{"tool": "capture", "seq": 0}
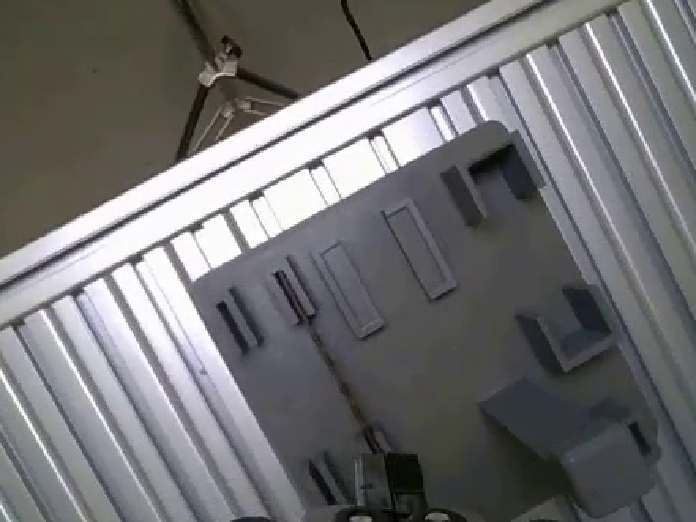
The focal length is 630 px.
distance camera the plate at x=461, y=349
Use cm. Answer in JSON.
{"answer_cm": 36.3}
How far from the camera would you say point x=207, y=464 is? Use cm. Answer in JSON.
{"answer_cm": 36.3}
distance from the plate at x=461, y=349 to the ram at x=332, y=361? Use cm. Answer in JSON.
{"answer_cm": 7.6}
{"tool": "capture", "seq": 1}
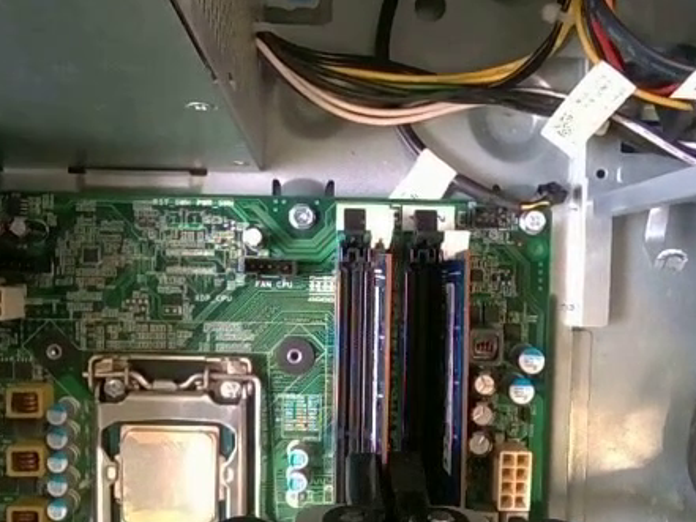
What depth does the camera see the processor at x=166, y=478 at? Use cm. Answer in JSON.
{"answer_cm": 18.7}
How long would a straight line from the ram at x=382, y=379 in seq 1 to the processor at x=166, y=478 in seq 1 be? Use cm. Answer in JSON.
{"answer_cm": 7.6}
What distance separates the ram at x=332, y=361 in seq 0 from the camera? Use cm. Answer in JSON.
{"answer_cm": 35.8}
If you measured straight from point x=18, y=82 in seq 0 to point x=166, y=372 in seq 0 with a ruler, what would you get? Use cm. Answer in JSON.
{"answer_cm": 96.5}
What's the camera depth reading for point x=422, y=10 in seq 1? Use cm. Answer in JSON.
{"answer_cm": 21.0}
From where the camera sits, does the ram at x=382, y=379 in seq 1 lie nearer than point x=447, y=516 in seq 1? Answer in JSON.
{"answer": false}
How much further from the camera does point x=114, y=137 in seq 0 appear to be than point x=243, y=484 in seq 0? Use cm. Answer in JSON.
{"answer_cm": 75.6}
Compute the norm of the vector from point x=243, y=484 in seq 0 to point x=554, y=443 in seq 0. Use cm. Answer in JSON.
{"answer_cm": 19.7}
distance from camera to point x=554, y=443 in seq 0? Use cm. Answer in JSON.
{"answer_cm": 24.4}
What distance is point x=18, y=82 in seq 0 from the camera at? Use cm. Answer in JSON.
{"answer_cm": 111.0}
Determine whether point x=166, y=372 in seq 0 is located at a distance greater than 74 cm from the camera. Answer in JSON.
{"answer": false}
